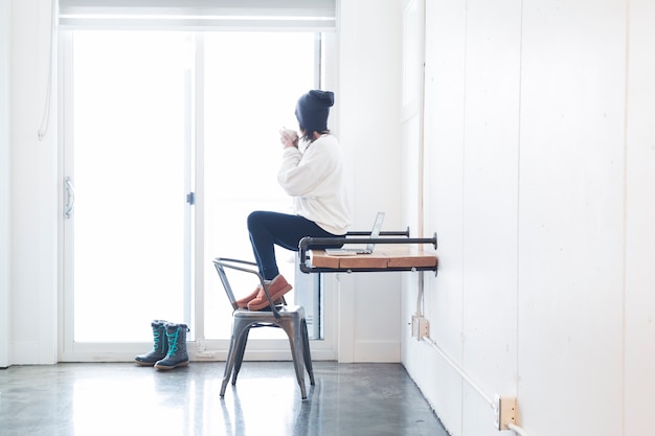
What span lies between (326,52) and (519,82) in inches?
103

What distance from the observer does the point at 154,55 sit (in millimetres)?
4457

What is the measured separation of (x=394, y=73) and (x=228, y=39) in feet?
3.56

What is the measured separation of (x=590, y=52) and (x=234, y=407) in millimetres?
2402

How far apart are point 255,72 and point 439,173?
6.07ft

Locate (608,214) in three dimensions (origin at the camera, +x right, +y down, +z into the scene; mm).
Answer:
(549, -6, 1373)

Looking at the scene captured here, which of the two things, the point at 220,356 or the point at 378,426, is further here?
the point at 220,356

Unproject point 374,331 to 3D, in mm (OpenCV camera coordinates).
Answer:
(286, 700, 4309)

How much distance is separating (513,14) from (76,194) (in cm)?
325

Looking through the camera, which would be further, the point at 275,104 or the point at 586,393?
the point at 275,104

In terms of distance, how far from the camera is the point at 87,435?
2.85 metres

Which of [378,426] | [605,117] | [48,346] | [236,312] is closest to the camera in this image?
[605,117]

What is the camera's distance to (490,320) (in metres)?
2.25

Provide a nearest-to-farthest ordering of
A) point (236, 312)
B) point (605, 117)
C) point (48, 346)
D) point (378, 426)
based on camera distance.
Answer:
point (605, 117) → point (378, 426) → point (236, 312) → point (48, 346)

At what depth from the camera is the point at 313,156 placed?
3.57m

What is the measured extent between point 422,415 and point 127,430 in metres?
1.28

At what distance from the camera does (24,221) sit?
14.0ft

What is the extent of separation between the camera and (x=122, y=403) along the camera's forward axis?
3.36 meters

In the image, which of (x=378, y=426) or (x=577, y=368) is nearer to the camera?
(x=577, y=368)

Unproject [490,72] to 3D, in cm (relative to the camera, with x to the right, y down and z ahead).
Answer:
(52, -47, 225)

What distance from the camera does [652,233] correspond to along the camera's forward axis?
46.9 inches

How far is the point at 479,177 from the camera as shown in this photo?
94.0 inches

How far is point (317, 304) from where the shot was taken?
14.8 feet
